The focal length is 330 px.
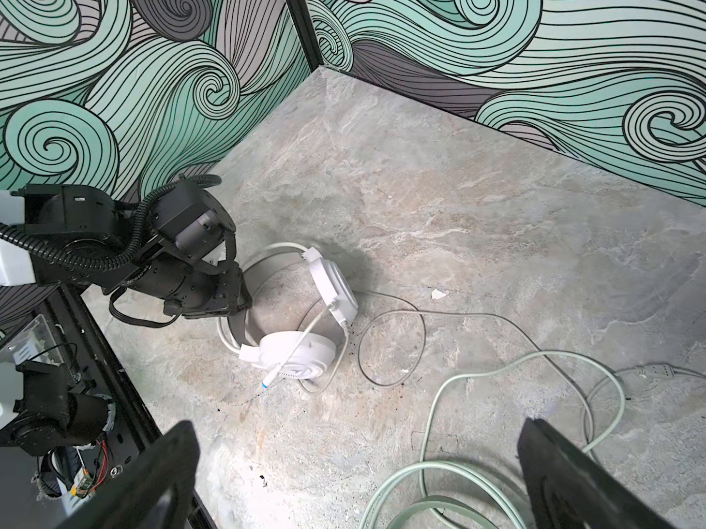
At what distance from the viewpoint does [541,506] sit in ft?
0.270

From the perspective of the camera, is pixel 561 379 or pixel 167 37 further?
pixel 167 37

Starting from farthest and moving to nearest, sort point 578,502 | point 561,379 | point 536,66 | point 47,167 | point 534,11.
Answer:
point 47,167, point 536,66, point 534,11, point 561,379, point 578,502

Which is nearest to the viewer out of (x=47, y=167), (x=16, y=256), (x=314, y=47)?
(x=16, y=256)

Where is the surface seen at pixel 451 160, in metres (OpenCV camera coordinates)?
(0.179, -0.175, 0.579)

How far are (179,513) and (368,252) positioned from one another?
1.509ft

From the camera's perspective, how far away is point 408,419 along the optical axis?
0.420 m

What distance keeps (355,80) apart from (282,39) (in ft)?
0.649

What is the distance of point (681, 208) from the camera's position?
448 millimetres

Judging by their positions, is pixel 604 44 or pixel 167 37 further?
pixel 167 37

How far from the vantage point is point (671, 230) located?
44.0 cm

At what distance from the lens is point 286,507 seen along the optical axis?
41.2 cm

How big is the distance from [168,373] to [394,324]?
368 millimetres

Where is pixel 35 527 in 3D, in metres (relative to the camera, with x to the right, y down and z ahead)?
(-0.441, 0.341, 0.475)

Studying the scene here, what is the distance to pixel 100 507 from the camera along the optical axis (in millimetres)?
69

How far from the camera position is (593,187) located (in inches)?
19.40

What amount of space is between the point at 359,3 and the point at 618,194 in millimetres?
563

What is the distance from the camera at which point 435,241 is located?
1.699 feet

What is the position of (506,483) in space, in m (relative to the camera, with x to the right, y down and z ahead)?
(0.171, 0.228, 0.370)

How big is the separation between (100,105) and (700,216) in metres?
0.958

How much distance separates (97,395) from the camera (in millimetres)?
524

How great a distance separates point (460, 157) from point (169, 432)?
587mm

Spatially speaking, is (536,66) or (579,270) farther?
(536,66)
